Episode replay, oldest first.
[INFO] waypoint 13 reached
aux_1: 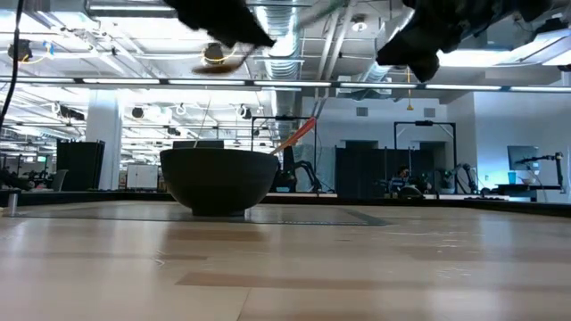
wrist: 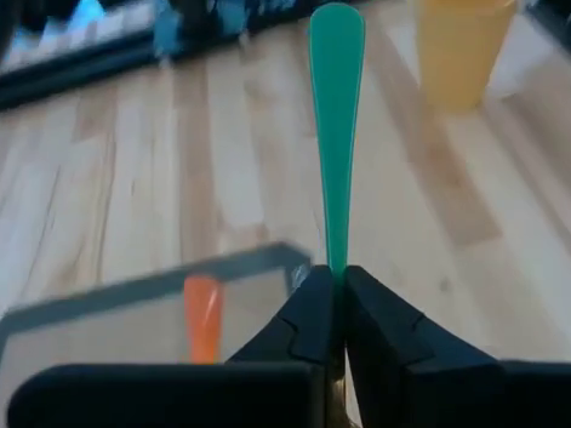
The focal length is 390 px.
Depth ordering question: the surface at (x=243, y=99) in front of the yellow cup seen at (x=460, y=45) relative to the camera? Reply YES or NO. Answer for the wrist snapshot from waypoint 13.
NO.
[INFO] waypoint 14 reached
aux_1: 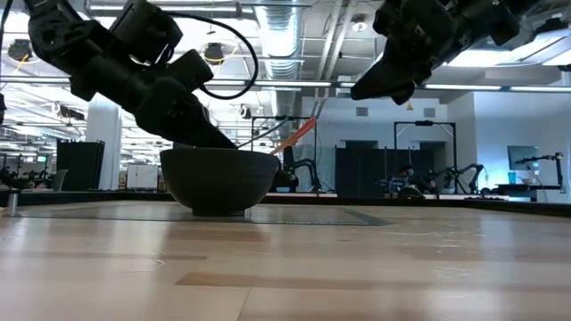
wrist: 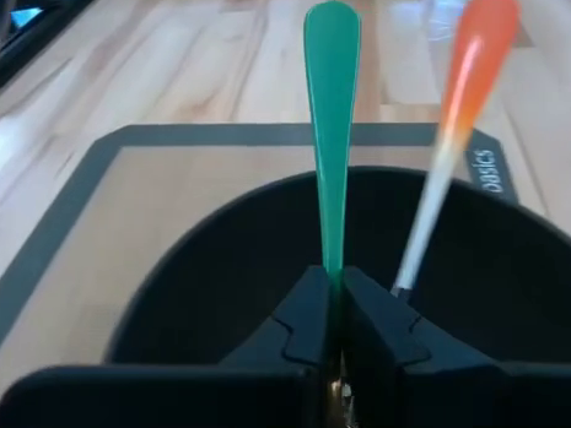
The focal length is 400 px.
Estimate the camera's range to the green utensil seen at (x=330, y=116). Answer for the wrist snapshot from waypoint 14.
9.9 cm.
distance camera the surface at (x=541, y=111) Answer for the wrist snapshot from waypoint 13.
33.5 cm.
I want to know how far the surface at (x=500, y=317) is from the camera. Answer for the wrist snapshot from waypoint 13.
25.3 cm.
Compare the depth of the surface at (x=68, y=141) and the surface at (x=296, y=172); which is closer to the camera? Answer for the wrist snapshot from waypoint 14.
The surface at (x=296, y=172).
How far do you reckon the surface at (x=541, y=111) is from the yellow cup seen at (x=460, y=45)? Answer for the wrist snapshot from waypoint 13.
10.8 cm.
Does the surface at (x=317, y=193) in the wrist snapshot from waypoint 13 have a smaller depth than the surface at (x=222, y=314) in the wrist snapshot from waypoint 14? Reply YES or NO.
NO.
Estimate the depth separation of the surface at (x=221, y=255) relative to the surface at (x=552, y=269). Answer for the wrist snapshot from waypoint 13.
7.5 cm.
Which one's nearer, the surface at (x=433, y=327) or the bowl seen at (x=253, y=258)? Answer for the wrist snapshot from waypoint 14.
The surface at (x=433, y=327).
